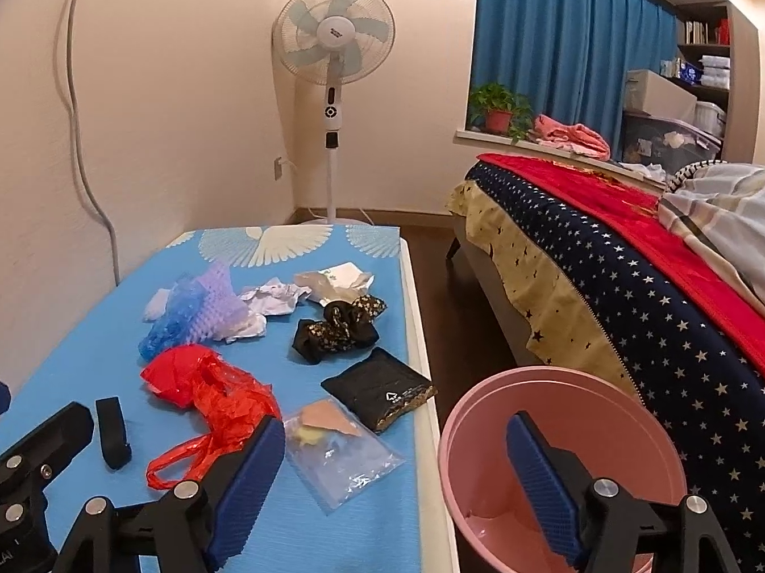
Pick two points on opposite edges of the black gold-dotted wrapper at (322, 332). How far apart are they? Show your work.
Real size: about 9.5 cm
Edge pixels: (292, 342), (378, 316)
Size in the image = sqrt((378 - 292)^2 + (342 - 316)^2) = 90 px
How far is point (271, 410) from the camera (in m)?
0.24
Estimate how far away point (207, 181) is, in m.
0.70
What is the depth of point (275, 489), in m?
0.22
